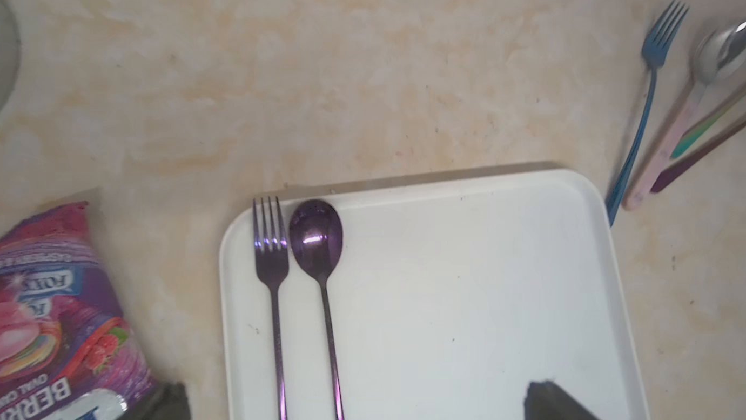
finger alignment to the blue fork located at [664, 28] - 12.1 in right, then 2.2 in up
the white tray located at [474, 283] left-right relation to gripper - right
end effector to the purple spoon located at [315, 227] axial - 5.9 in
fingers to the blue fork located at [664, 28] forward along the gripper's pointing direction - 12.1 in
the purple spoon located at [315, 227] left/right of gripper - left
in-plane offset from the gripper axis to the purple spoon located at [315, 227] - 0.7 in left, then 2.0 in down
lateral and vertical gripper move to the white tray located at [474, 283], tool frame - 4.0 in right, then 4.0 in down
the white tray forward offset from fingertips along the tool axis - 6.1 in
